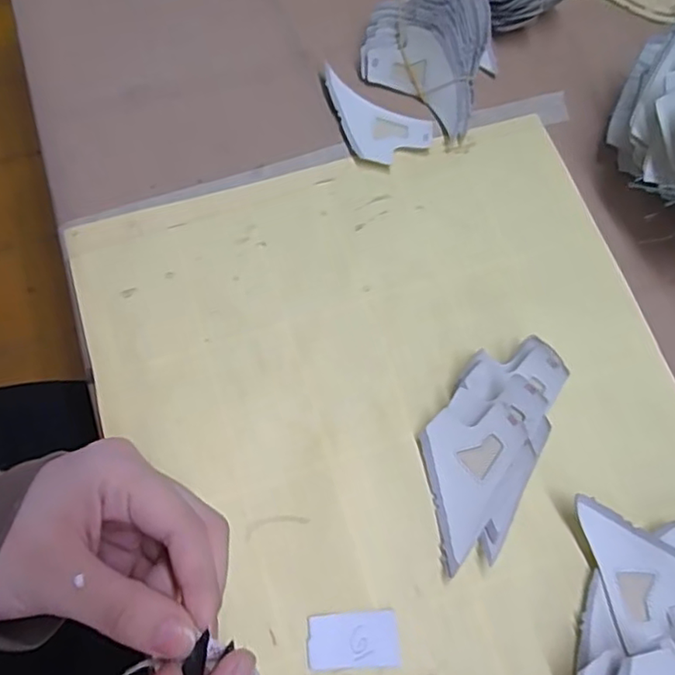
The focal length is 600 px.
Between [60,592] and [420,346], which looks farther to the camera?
[420,346]

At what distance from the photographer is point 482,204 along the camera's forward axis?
38.2 cm

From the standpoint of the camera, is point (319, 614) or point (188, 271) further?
point (188, 271)

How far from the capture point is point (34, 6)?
0.406m

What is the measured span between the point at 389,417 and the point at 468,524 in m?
0.069

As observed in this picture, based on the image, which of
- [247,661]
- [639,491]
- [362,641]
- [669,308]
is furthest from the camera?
[669,308]

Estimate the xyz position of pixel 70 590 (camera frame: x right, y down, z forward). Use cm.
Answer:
(-9.0, 8.5, 20.4)

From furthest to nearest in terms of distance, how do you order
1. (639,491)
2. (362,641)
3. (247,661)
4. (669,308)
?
(669,308), (639,491), (362,641), (247,661)

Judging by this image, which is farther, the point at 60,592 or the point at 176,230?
the point at 176,230

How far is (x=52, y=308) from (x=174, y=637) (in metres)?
1.012

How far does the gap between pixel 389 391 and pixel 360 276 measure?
0.073 metres

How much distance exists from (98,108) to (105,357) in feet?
0.556

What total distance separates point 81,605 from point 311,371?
0.556 feet

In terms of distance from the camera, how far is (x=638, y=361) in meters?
0.353

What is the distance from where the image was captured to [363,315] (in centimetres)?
35.3

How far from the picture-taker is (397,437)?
0.330 meters

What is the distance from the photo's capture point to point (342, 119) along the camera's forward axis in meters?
0.389

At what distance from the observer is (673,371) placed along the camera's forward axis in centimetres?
35.3

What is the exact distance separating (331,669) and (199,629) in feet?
0.380

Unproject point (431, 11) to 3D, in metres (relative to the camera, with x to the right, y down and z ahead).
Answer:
(0.059, -0.204, 0.370)

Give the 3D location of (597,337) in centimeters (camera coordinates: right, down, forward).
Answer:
(15.6, 0.0, 35.6)

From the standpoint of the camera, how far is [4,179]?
1146 millimetres

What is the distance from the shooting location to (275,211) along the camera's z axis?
1.218 feet
